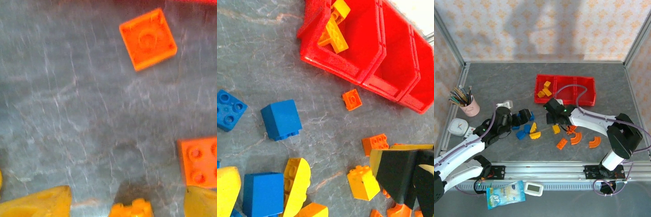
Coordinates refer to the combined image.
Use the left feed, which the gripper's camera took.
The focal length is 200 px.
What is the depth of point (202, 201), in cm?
7.4
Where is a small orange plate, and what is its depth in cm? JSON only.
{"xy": [147, 38], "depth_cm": 14.0}
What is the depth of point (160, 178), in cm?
15.0
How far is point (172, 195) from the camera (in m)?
0.149
